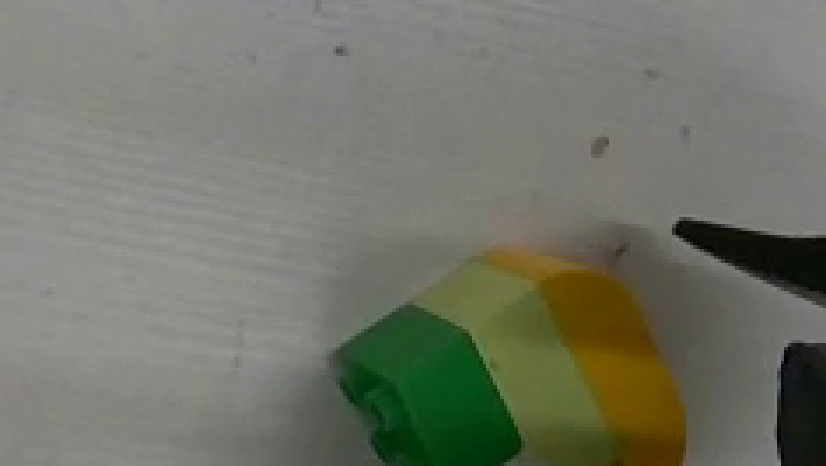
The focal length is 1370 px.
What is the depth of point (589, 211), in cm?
33.4
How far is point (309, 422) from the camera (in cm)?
31.1
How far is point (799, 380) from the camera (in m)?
0.142
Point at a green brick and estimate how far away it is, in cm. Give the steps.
Location: (418, 380)
Endpoints: (373, 432), (487, 369)
Apparent span = √((487 − 373)² + (432 − 369)²) = 130 px
True span ≈ 2.8 cm
Distance = focal length × true span / apparent span = 1370 × 2.8 / 130 = 29.5 cm
